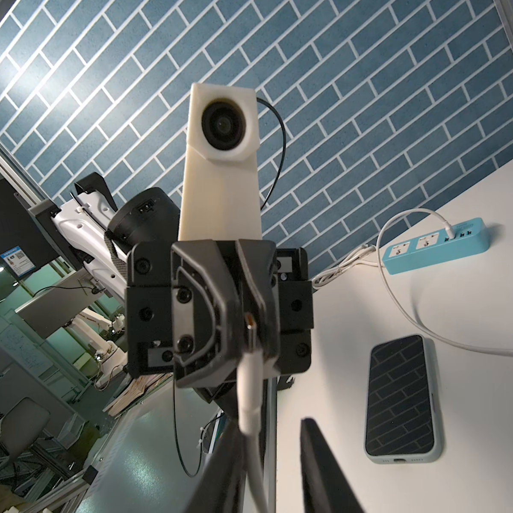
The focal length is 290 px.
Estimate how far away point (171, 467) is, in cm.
49.4
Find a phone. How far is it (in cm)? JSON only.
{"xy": [403, 435], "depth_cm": 28.0}
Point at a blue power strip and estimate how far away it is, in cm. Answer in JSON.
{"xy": [429, 250], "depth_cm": 46.7}
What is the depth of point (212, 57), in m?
0.581
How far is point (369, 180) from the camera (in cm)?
66.9
